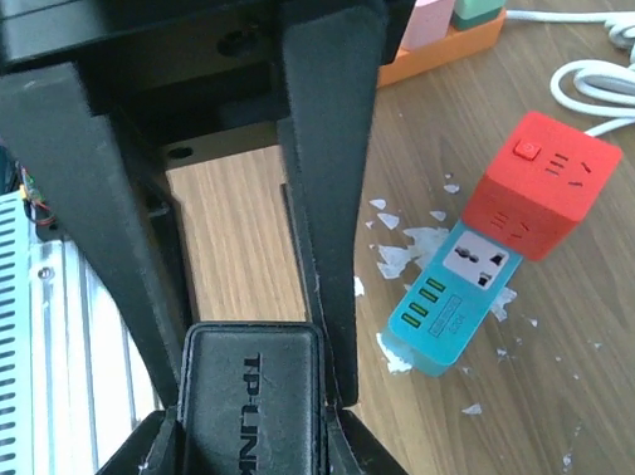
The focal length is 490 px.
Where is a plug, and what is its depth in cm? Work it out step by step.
Location: (541, 185)
Opposite edges: (504, 245), (575, 129)
Size in the image = sqrt((575 - 504)**2 + (245 - 129)**2) = 136 px
Physical size ~ 8.1 cm
Distance = focal length * physical size / size in the image = 490 * 8.1 / 136 = 29.2 cm
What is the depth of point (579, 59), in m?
0.431
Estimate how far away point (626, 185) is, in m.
0.377
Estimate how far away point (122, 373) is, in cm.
36.2
